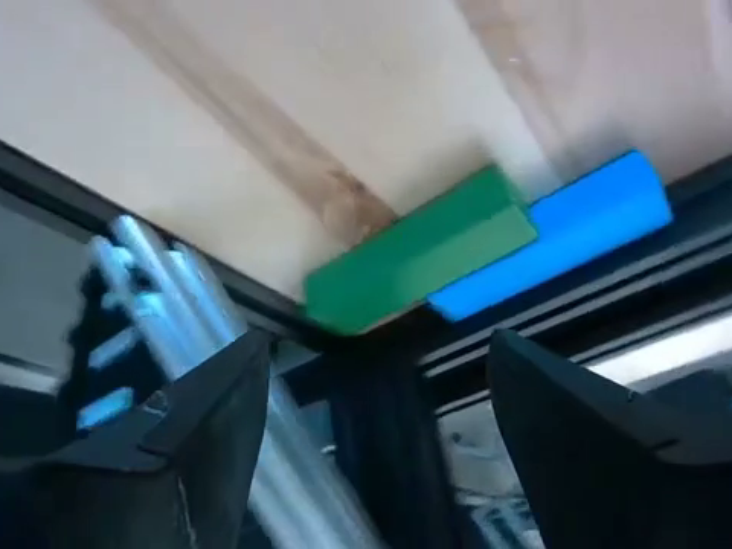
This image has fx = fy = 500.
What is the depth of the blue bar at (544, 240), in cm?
15.1
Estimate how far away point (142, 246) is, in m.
0.142
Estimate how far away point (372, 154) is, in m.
0.138
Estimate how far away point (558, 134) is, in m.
0.140
